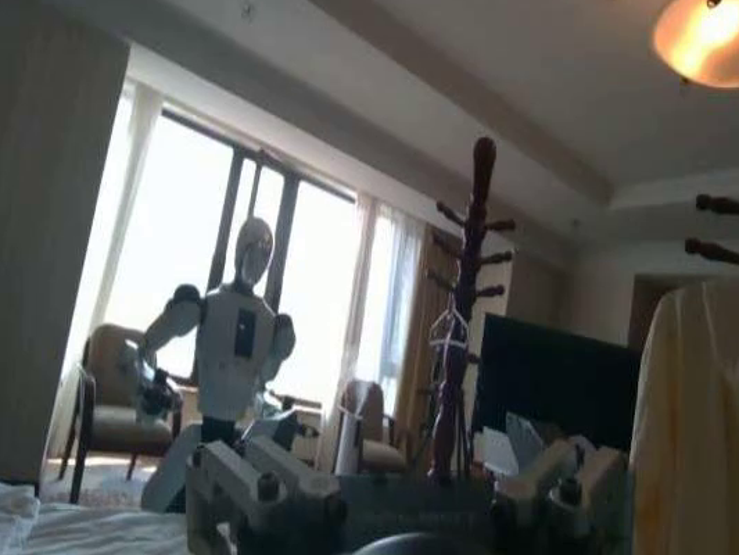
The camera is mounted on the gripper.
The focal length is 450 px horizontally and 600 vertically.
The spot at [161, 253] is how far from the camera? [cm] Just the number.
417.8
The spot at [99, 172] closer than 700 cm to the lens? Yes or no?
Yes
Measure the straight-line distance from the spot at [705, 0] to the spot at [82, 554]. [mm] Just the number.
2266
